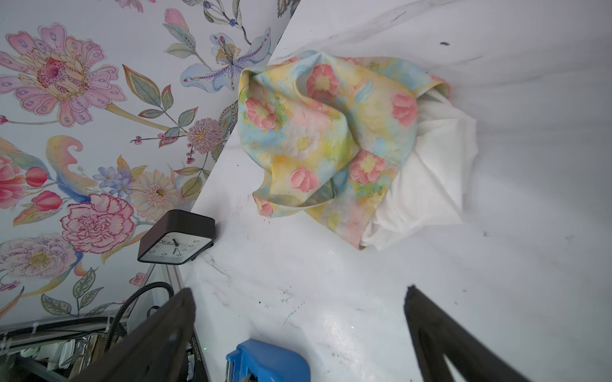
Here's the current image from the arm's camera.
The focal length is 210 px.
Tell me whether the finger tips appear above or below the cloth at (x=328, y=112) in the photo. In the photo, the finger tips are below the cloth at (x=328, y=112).
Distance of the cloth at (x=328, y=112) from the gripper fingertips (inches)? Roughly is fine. Looks like 8 inches.
